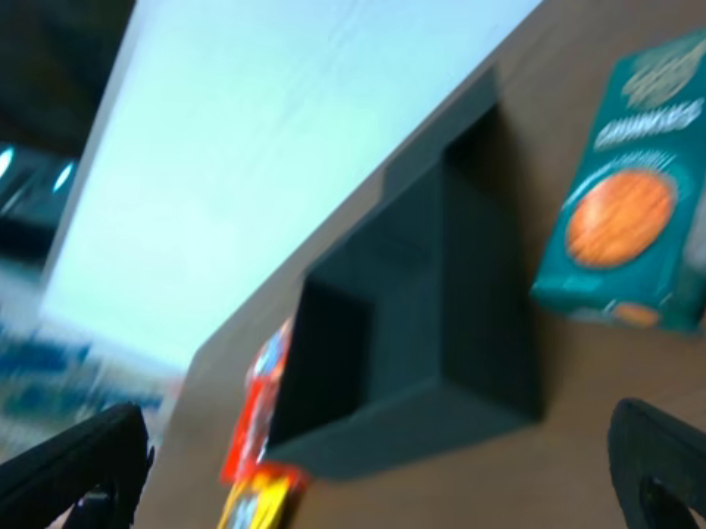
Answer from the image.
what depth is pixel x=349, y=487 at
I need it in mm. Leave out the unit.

386

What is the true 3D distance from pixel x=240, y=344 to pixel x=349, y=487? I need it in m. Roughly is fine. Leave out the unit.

0.49

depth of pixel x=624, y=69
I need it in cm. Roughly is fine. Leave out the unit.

28

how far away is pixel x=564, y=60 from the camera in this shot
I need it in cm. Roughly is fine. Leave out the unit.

42

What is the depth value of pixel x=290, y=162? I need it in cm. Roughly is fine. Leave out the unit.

74

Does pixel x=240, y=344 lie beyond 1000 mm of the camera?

No

